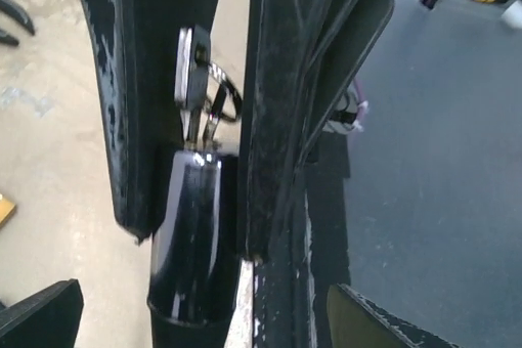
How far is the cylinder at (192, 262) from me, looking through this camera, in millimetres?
93
